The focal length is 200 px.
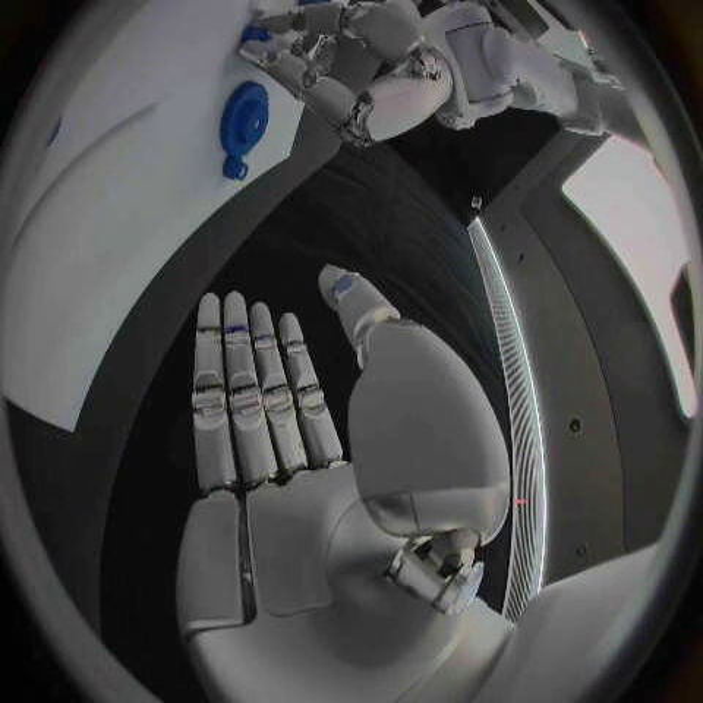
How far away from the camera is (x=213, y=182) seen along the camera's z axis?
0.14 meters

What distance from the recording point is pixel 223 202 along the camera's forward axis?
0.563ft

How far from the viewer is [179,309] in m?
0.18

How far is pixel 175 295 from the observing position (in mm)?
164

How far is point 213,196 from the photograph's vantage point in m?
0.15

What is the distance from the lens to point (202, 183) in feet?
0.41

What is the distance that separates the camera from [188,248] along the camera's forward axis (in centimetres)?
15.6

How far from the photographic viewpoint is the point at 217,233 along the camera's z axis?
201 mm

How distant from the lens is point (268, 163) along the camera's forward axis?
0.726 ft
